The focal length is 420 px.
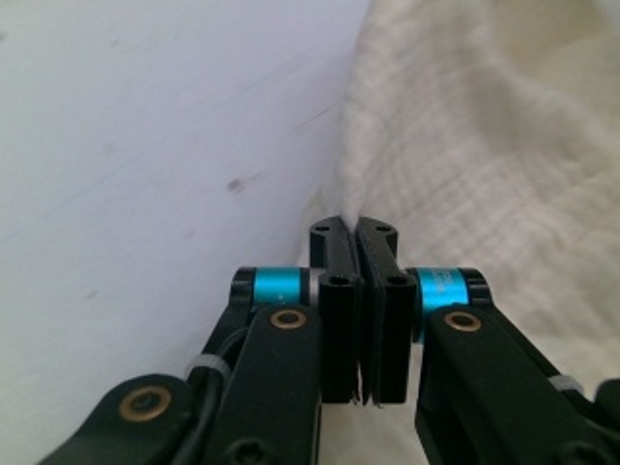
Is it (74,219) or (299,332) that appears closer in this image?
(299,332)

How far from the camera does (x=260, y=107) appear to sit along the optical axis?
19.4cm

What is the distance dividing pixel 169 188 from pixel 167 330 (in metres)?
0.06

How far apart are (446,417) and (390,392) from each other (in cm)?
1.3

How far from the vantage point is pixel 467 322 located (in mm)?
73

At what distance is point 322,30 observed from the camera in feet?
0.74

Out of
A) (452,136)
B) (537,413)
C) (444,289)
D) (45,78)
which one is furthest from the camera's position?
(45,78)

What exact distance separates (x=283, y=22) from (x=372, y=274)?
191mm

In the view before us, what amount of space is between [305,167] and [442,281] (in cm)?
10.6

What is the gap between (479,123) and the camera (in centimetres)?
18.0

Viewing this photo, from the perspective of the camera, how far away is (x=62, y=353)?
134 millimetres

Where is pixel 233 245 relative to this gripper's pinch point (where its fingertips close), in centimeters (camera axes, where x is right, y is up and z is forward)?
(-3.8, 0.3, 4.3)

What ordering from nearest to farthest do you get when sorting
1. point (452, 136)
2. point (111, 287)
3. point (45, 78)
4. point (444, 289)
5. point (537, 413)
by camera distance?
point (537, 413)
point (444, 289)
point (111, 287)
point (452, 136)
point (45, 78)

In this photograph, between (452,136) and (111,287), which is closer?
(111,287)

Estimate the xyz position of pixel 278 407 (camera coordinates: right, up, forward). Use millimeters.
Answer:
(-4, -22, 54)

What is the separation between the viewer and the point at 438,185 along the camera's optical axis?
0.17 m

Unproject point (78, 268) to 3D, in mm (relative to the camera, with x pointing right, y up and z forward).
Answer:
(-83, -13, 149)

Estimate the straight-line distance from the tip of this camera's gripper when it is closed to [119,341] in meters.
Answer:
0.08

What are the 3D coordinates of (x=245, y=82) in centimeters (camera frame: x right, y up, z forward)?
(-3.1, 7.2, 20.2)

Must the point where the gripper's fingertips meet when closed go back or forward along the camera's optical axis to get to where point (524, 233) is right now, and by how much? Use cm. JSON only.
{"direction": "forward", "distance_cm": 4.2}

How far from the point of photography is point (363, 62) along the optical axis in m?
0.16

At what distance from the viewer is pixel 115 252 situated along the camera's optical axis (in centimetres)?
15.3

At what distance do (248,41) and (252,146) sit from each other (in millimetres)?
72

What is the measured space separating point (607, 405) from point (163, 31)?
0.24 meters

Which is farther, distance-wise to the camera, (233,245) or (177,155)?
(177,155)

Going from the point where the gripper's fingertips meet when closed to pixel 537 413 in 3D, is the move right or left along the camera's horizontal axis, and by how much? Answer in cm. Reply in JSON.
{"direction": "right", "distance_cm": 1.9}

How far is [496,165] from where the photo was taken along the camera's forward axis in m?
0.17
